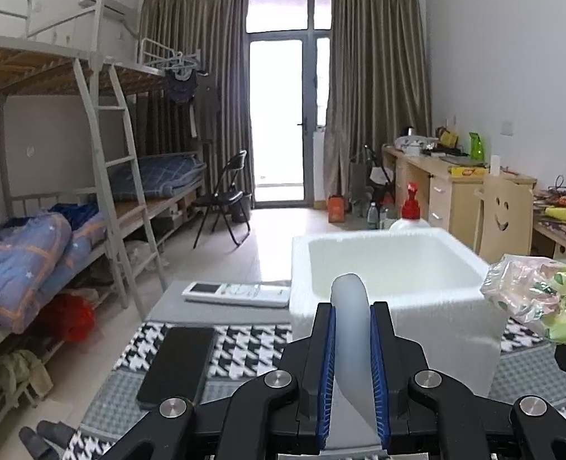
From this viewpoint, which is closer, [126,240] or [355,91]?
[126,240]

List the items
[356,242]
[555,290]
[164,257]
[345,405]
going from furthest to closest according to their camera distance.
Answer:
[164,257]
[356,242]
[345,405]
[555,290]

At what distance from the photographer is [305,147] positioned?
3.837 m

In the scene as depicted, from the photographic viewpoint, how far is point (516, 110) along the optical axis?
67.19 inches

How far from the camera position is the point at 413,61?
3254 millimetres

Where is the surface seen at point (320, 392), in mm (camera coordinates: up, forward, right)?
(-38, 74, 8)

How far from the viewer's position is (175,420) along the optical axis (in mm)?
64

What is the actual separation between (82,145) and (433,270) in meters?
3.417

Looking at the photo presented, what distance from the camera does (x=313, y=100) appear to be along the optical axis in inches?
145.16

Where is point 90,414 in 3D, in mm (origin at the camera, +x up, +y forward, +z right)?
(-214, 321, -242)

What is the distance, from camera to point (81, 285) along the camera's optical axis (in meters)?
2.051

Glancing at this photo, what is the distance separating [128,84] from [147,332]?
2849 millimetres

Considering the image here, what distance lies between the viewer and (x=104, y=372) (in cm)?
140.5

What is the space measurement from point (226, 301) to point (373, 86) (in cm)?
343.7

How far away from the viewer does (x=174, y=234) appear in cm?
329.7

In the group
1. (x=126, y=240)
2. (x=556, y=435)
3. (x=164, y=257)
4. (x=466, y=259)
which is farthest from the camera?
(x=164, y=257)

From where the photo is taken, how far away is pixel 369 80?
3.386 meters

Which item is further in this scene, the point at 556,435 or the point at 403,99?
the point at 403,99

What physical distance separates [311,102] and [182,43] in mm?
1693

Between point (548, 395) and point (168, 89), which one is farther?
point (168, 89)

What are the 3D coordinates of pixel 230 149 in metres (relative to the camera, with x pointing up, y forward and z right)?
(0.882, 3.754, -0.601)

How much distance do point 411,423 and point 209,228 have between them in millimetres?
3468

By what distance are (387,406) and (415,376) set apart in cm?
1.1
